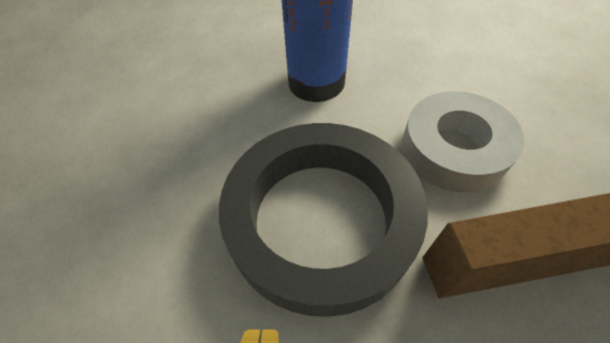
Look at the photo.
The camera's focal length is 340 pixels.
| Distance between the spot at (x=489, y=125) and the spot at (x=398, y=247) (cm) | 10.6 |
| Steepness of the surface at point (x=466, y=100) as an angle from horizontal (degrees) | 0 |
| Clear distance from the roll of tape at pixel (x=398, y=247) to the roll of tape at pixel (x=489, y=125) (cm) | 1.4 |
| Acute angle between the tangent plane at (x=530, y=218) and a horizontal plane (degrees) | 0 |
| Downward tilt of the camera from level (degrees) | 55 |
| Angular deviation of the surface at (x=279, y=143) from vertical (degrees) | 90 |
